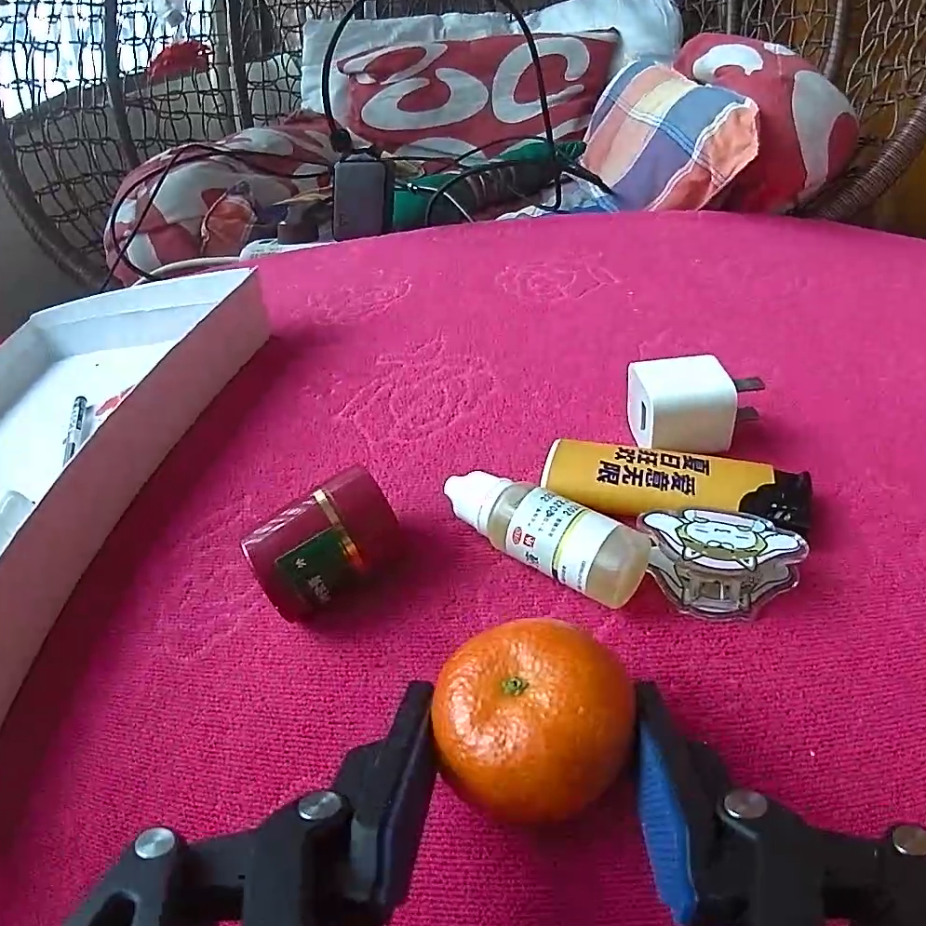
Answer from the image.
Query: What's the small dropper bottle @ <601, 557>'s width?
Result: 1.9 cm.
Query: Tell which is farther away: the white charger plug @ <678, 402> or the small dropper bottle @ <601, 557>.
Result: The white charger plug.
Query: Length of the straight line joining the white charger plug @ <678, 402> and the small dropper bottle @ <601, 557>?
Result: 5.8 cm.
